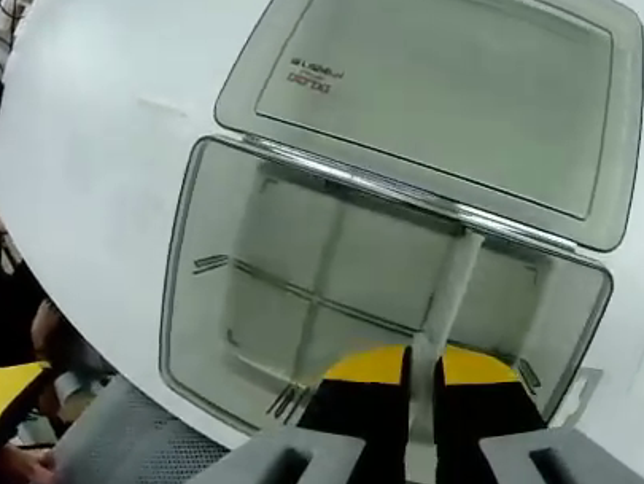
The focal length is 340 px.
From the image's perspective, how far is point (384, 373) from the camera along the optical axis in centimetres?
9.2

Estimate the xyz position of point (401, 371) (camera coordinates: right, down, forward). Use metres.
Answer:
(0.021, 0.039, 0.092)

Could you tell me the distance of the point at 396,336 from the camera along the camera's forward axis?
15.2 centimetres

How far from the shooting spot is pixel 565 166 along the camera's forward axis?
10.4cm

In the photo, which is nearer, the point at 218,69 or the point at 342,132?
the point at 342,132

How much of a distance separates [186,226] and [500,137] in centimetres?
13.2

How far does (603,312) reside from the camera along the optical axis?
0.275ft

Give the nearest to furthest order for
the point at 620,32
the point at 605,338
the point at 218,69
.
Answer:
the point at 620,32 < the point at 605,338 < the point at 218,69

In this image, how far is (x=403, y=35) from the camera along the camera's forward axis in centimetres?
11.9

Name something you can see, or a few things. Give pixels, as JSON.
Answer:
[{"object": "divider", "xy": [450, 287]}, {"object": "open clear box", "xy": [217, 287]}]

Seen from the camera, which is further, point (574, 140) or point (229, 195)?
point (229, 195)

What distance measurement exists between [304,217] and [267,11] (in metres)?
0.10

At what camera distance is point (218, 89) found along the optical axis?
16.9 cm

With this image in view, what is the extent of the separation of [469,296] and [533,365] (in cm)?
4.4

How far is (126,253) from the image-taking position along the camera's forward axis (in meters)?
0.20

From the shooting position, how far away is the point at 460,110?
11.7cm

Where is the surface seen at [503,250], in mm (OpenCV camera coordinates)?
(80, 6, 133)

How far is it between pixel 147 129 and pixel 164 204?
51mm
